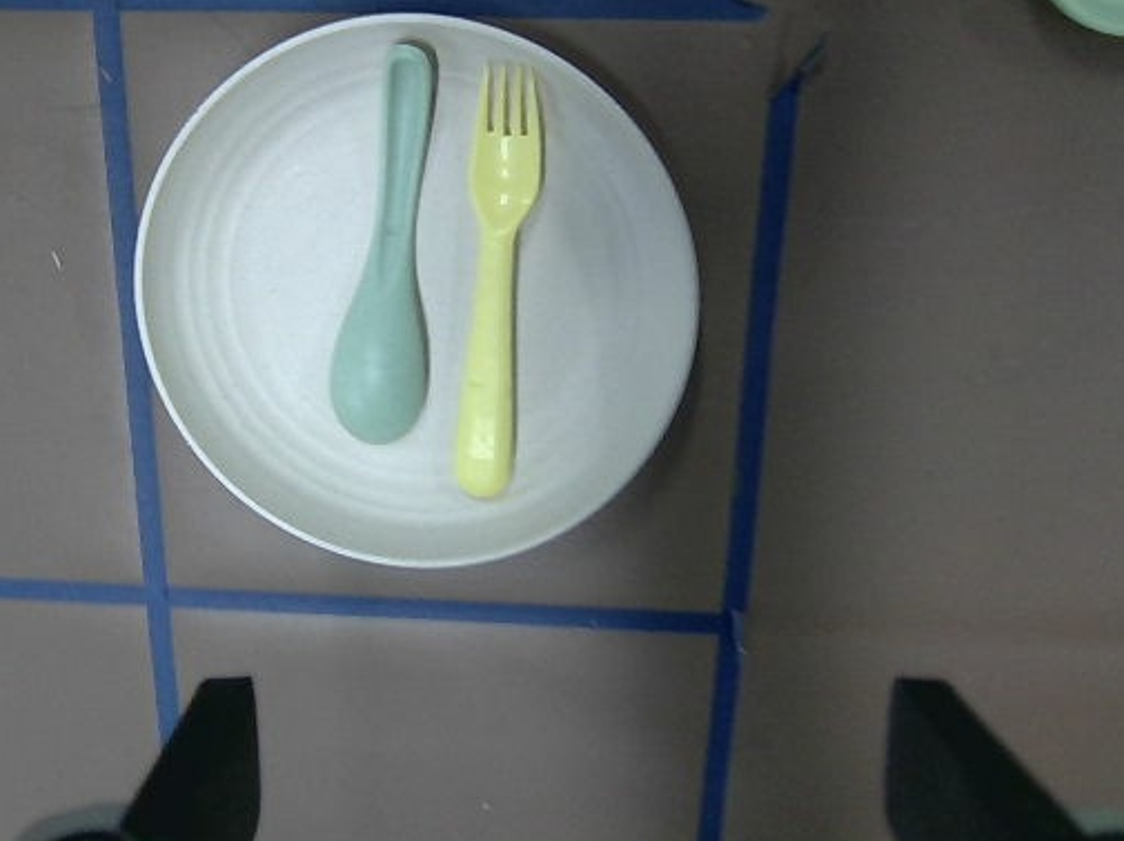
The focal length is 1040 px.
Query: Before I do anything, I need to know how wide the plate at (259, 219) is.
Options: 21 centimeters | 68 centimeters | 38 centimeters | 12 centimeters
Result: 21 centimeters
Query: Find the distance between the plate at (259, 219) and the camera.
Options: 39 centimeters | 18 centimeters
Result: 39 centimeters
